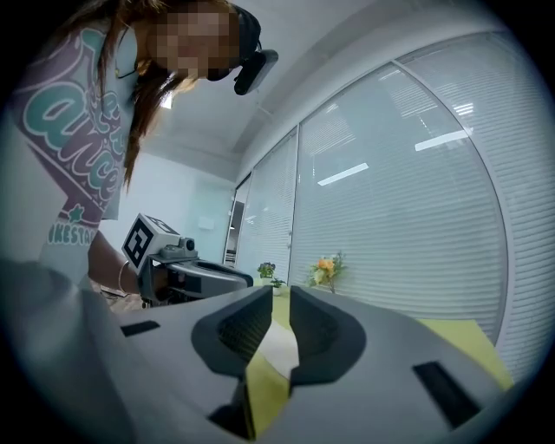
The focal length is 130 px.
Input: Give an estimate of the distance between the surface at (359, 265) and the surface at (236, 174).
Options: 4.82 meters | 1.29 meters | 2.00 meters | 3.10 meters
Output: 3.10 meters
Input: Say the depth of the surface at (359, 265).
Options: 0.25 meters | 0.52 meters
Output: 0.52 meters
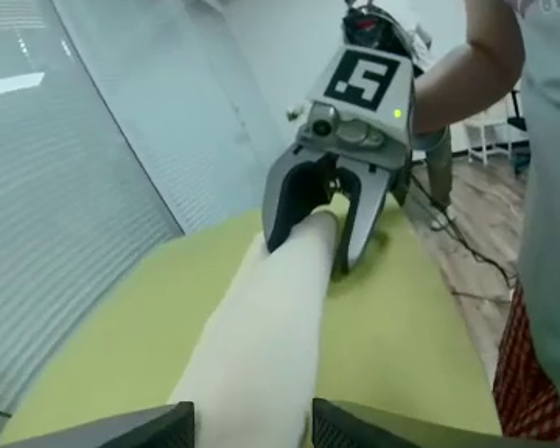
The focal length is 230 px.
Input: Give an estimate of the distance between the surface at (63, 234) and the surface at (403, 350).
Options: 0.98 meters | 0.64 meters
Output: 0.64 meters
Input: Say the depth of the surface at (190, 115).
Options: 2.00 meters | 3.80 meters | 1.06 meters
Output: 1.06 meters
